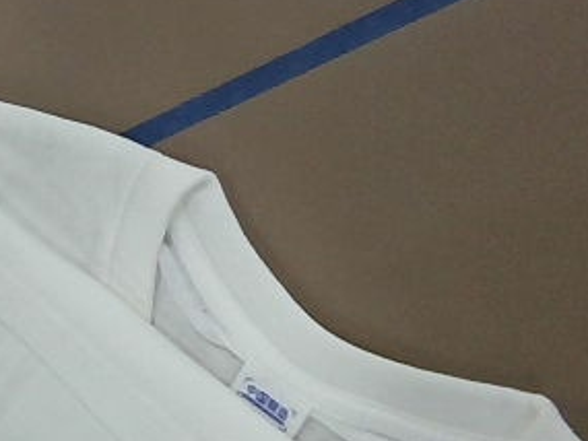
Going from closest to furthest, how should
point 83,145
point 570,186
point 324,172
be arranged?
point 570,186 → point 324,172 → point 83,145

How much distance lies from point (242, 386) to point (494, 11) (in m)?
0.164

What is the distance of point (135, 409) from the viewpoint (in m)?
0.374

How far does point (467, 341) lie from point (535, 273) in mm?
33

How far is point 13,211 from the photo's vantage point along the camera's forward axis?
1.282 feet

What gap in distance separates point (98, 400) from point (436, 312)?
0.451ft

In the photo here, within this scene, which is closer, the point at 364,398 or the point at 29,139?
the point at 364,398

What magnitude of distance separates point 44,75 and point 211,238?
10.1 centimetres

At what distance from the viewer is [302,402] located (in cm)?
35.6

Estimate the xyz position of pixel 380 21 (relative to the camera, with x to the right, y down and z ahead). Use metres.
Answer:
(0.031, -0.073, 0.349)

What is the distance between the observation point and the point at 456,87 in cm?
34.2

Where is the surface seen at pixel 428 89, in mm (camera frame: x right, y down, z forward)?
(48, -47, 344)

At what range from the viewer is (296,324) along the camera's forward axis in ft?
1.173

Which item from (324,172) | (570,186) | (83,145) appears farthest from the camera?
(83,145)

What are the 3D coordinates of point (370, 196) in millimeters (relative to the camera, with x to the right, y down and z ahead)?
(27, -9, 351)

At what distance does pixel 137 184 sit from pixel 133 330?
0.058 m

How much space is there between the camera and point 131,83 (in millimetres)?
377

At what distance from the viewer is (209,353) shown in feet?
1.203

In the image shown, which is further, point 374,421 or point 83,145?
point 83,145

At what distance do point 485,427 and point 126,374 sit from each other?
13.6 centimetres

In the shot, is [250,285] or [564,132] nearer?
[564,132]

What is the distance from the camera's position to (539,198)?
1.097 feet

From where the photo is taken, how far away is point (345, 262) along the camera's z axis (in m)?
0.354
